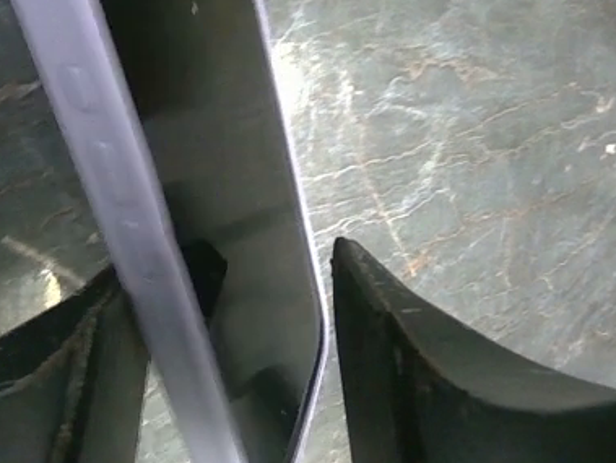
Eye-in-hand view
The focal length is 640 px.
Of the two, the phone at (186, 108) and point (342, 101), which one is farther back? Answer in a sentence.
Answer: Of the phone at (186, 108) and point (342, 101), the camera is farther from point (342, 101).
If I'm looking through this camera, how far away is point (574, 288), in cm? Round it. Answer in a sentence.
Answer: In camera coordinates, point (574, 288) has a depth of 31 cm.
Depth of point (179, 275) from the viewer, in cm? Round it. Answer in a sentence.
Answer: Point (179, 275) sits 11 cm from the camera.
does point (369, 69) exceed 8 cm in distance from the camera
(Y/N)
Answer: Y
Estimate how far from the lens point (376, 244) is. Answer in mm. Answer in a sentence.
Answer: In camera coordinates, point (376, 244) has a depth of 217 mm.
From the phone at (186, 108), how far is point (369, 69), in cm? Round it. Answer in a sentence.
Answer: The direct distance between the phone at (186, 108) and point (369, 69) works out to 9 cm.
